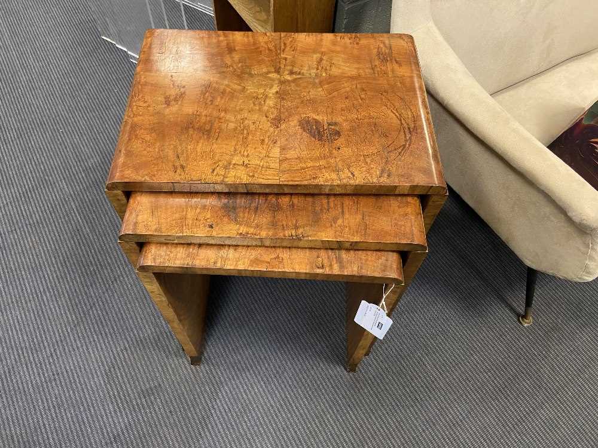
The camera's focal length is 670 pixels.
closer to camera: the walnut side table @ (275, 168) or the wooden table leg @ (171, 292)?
the walnut side table

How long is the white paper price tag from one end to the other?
about 0.060 m

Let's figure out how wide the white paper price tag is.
about 0.042 m

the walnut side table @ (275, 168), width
about 0.529 m

